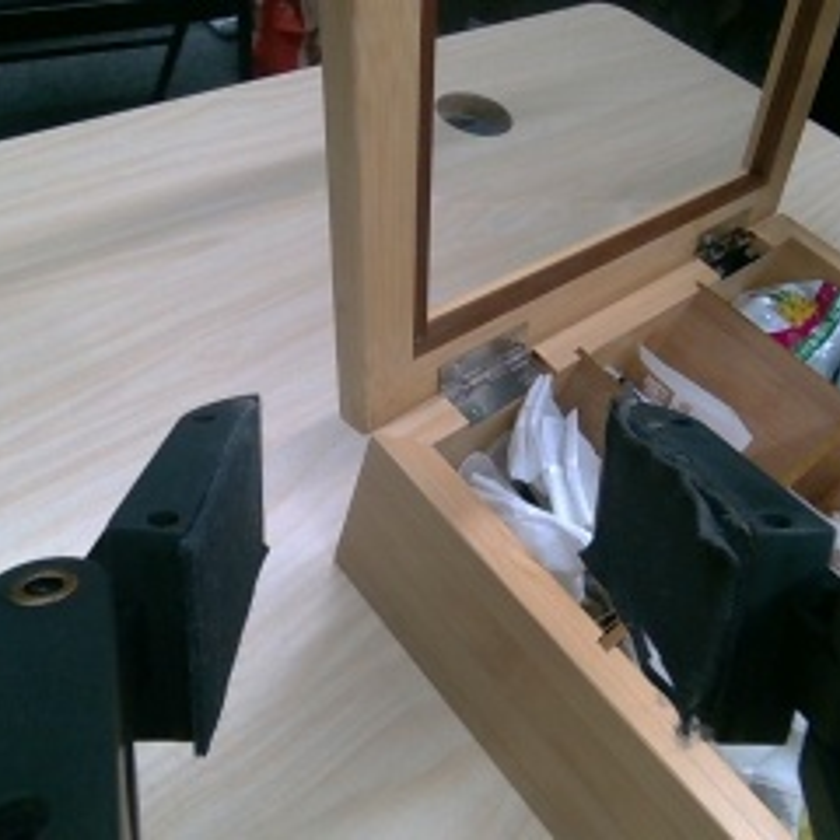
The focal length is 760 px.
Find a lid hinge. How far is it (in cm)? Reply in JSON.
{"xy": [488, 376], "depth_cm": 23.1}
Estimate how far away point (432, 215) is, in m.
0.207
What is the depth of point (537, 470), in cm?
21.3
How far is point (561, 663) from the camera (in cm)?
18.4
